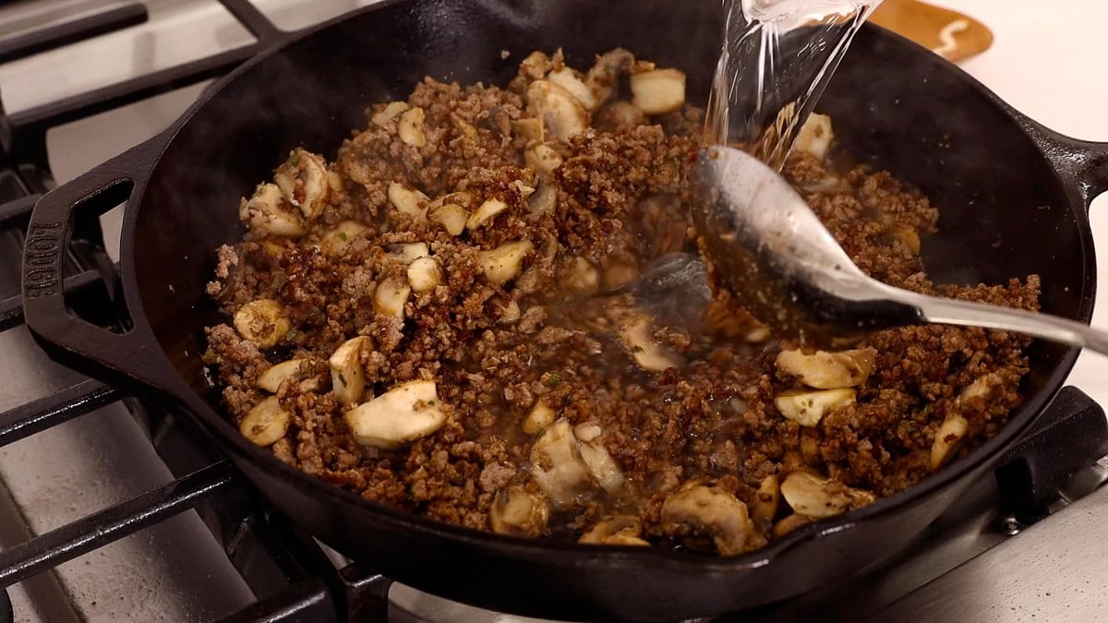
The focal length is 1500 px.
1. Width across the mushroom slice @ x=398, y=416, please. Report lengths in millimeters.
17 mm.
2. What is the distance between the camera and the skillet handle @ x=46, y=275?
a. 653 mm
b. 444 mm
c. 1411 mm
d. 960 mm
b
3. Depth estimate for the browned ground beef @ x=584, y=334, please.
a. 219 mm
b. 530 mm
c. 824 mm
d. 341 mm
b
